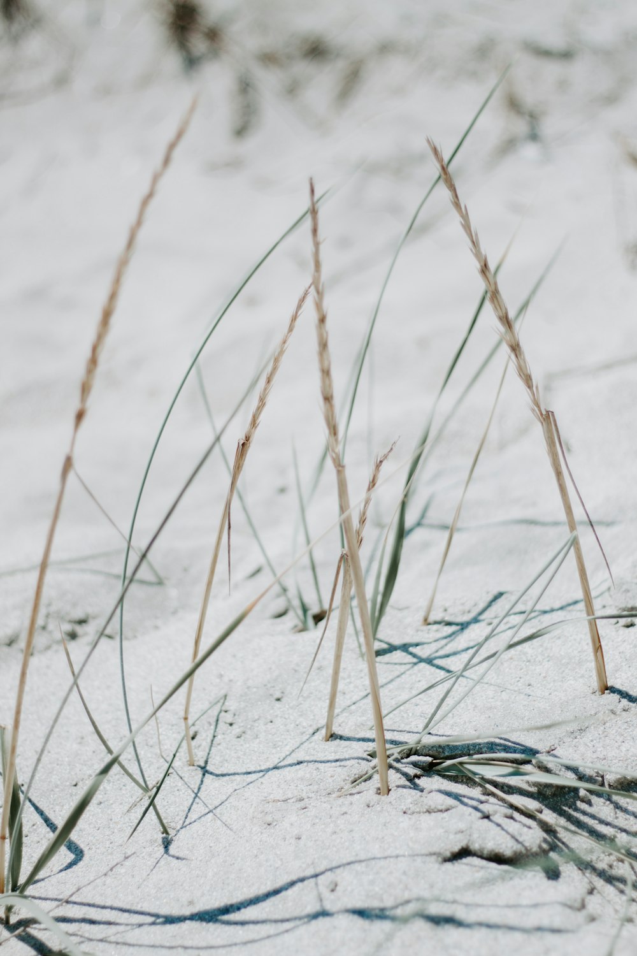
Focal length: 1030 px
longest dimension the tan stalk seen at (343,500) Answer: ~52.0 cm
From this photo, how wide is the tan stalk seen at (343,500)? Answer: ~0.9 cm
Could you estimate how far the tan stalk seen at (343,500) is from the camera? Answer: ~89.6 cm
